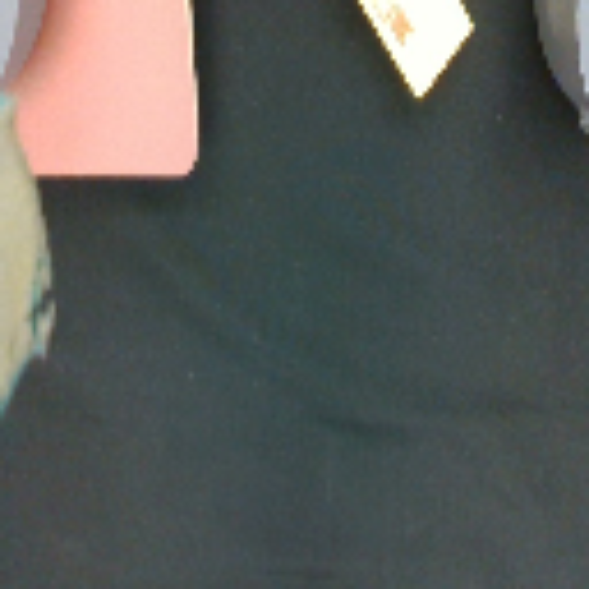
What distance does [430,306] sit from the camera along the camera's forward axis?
33.7 cm

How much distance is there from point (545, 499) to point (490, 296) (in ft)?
0.391

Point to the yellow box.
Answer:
[416,34]

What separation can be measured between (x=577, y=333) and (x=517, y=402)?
0.154ft

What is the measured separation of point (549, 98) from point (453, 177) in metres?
0.057

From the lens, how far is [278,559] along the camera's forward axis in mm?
384

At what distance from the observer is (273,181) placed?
0.312 m

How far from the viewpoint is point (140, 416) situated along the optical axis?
0.349m

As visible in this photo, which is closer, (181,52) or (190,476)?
(181,52)

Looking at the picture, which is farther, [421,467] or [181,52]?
[421,467]

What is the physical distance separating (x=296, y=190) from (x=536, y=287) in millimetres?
148

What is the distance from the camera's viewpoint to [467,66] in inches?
11.69

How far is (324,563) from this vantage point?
1.267ft

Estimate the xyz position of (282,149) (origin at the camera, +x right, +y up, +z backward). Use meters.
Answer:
(-0.006, 0.062, -0.307)

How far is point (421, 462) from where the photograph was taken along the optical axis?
364 mm

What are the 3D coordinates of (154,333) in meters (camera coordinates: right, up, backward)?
(-0.084, -0.015, -0.336)

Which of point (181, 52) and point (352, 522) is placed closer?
point (181, 52)

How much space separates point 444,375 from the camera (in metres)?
0.348
